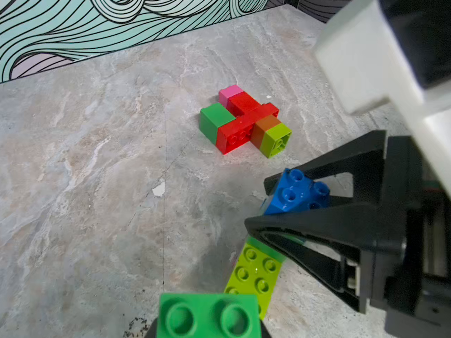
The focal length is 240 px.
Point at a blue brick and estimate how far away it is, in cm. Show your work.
Location: (301, 194)
Endpoints: (274, 191), (327, 186)
Size in the image = √((327 − 274)² + (191 − 186)²) = 53 px
Actual size ≈ 3.4 cm
Distance = focal length × actual size / size in the image = 240 × 3.4 / 53 = 15.4 cm
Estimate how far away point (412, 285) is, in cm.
9.4
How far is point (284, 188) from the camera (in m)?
0.147
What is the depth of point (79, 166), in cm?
29.9
